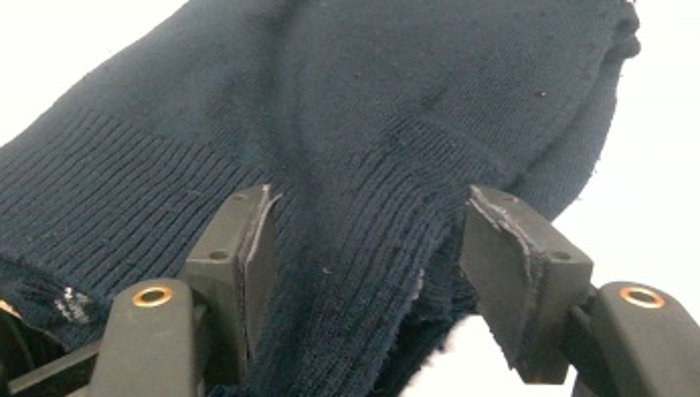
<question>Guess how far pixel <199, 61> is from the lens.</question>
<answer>approximately 8.4 in</answer>
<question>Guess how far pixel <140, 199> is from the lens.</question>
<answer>approximately 6.5 in</answer>
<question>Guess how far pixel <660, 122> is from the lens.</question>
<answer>approximately 8.6 in</answer>
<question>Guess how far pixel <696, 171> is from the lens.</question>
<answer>approximately 7.8 in</answer>
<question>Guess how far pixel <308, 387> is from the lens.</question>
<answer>approximately 4.4 in</answer>
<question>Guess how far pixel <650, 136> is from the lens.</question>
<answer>approximately 8.4 in</answer>
